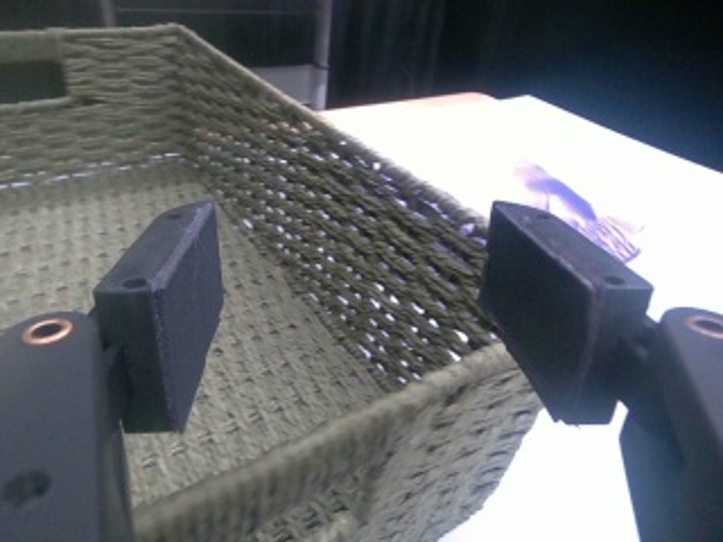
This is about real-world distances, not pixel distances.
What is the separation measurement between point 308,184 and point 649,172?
48.9cm

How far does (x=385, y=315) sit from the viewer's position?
0.249 metres

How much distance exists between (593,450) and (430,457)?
0.500 feet

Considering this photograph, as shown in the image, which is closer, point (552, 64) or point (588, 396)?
point (588, 396)

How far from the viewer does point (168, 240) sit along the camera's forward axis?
0.088 meters

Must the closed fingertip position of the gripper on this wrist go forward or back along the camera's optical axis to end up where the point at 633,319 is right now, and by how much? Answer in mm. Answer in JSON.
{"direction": "back", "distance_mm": 28}

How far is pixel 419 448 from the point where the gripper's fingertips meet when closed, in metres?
0.061

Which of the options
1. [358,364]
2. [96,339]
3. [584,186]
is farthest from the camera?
[584,186]

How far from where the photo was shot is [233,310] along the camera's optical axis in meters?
0.292

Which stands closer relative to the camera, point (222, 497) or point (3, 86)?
point (222, 497)

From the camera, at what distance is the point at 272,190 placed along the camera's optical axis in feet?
1.022

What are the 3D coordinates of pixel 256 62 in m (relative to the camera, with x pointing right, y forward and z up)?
(-0.389, 1.778, 0.769)

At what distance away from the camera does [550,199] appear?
42.6 cm

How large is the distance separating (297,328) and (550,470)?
150 millimetres

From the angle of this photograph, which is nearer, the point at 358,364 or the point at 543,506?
the point at 543,506

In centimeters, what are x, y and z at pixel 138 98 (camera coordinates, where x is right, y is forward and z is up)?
(-18.1, 38.6, 14.1)

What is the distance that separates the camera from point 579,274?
0.273 feet

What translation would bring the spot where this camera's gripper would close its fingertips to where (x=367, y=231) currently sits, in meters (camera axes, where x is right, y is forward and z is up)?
(0.005, 0.134, 0.015)

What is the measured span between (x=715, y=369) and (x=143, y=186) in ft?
1.336

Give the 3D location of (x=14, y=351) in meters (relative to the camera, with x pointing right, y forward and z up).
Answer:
(-0.049, 0.065, -0.011)

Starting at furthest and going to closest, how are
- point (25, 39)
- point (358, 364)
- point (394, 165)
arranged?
point (25, 39) > point (358, 364) > point (394, 165)

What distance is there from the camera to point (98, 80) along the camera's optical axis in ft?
1.186

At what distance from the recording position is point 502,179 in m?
0.471

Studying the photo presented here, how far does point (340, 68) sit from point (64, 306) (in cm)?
190.4

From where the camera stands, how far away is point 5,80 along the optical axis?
1220 mm

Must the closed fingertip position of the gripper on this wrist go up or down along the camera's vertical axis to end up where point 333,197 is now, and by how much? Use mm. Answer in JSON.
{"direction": "up", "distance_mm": 34}

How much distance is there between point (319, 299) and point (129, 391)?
225mm
